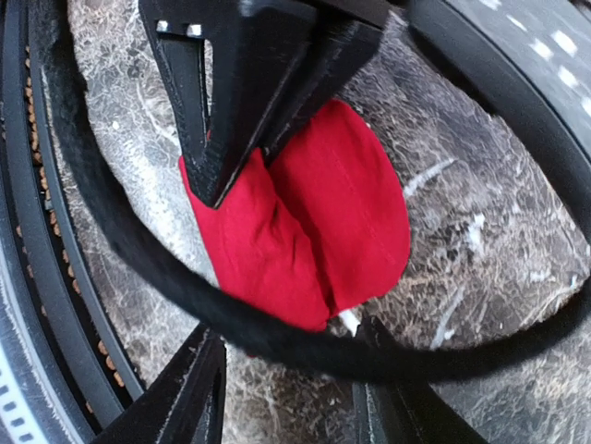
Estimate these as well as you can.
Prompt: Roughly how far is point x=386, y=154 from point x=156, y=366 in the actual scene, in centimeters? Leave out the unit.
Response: 13.7

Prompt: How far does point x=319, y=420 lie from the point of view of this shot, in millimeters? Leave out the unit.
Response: 121

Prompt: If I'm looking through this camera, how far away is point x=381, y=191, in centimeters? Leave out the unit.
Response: 12.1

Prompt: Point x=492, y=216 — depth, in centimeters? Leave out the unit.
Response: 13.0

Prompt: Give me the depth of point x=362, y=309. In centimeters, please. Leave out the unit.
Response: 12.7

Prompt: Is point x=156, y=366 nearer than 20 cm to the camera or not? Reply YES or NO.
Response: YES

